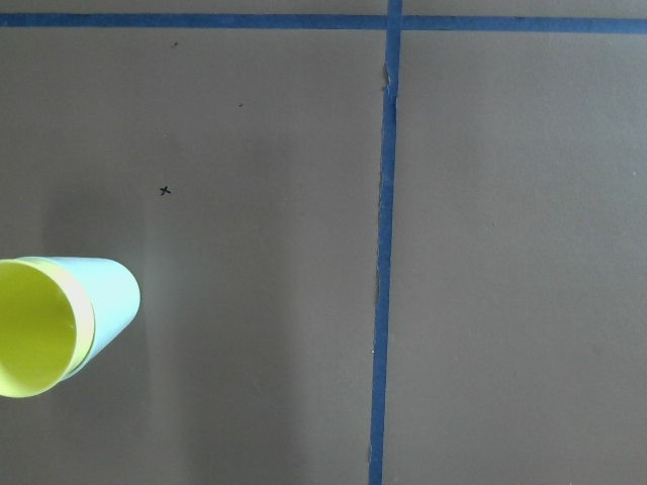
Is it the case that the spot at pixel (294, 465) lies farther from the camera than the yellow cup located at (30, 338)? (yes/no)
Yes.
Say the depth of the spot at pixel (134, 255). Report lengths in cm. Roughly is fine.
That's 35 cm.
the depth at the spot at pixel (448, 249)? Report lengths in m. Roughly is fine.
The depth is 0.34 m.
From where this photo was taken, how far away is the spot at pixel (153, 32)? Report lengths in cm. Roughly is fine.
About 34 cm from the camera.
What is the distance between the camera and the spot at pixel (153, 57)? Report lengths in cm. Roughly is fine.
Approximately 34 cm.
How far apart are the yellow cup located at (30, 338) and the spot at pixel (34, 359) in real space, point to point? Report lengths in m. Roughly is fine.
Around 0.02 m, point to point.
